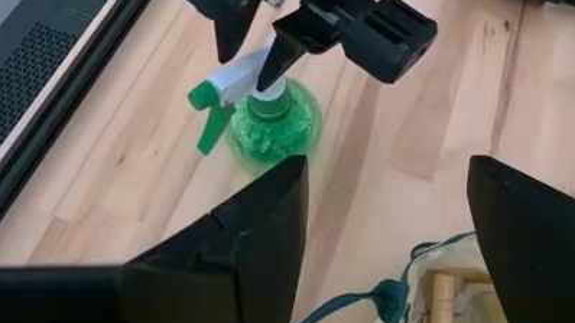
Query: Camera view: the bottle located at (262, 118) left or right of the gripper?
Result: With respect to the fingers, the bottle located at (262, 118) is located on the left.
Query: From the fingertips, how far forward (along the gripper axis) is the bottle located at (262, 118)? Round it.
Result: The along-axis distance from the fingertips to the bottle located at (262, 118) works out to 9 inches.
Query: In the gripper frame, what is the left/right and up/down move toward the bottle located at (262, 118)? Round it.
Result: Aligning the claw with the bottle located at (262, 118) in the gripper's frame takes 3 inches left and 3 inches down.
